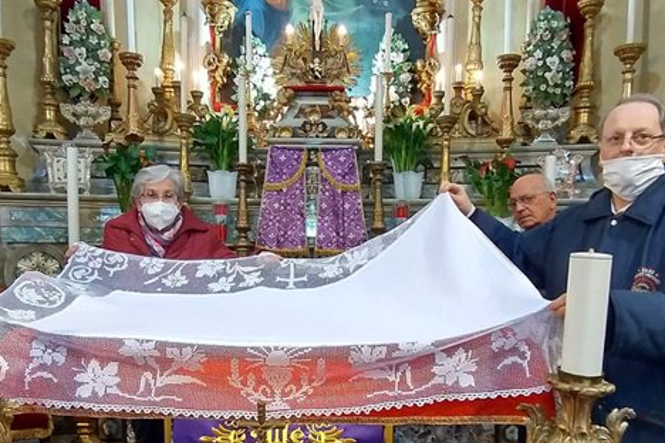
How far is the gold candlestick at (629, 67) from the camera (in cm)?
349.0
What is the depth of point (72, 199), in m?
2.118
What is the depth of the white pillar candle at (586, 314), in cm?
77.7
